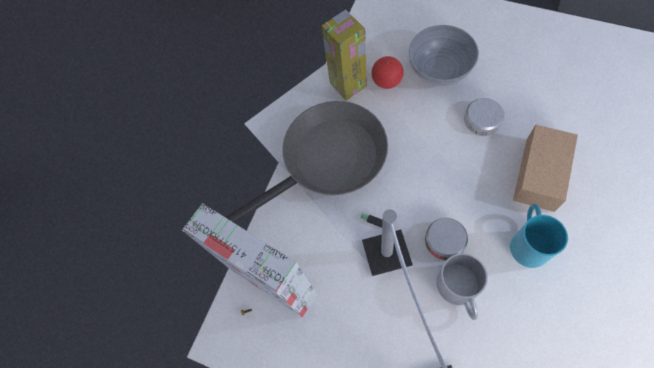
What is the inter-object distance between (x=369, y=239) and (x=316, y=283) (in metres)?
0.15

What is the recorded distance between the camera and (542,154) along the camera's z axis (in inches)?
39.08

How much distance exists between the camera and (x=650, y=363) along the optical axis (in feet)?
2.89

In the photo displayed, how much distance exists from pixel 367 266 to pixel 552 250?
37.4 centimetres

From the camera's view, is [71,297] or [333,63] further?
[71,297]

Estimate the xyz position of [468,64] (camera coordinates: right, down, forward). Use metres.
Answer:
(0.342, -0.288, 1.143)

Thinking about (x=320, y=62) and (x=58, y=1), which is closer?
(x=320, y=62)

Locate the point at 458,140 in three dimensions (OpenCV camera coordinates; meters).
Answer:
(0.304, -0.101, 1.099)

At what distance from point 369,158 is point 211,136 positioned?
973 millimetres

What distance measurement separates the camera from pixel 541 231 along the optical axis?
97.3 cm

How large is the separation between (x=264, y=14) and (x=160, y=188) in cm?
90.0

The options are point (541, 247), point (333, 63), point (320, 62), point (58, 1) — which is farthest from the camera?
point (58, 1)

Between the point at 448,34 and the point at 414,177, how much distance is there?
37.7 centimetres

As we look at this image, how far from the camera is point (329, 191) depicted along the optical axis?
105.7 centimetres

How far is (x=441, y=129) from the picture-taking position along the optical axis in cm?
111.4

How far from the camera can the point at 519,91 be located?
1134 millimetres

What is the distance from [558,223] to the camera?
0.91m

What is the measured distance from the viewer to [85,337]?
1614 millimetres

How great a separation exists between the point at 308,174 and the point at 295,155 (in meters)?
0.06

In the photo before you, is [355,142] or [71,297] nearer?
[355,142]

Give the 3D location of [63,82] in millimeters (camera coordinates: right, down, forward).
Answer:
(-1147, -439, 2061)

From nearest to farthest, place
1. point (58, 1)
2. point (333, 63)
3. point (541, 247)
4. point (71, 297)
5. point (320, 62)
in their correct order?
point (541, 247), point (333, 63), point (71, 297), point (320, 62), point (58, 1)

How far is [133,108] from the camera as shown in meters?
1.97
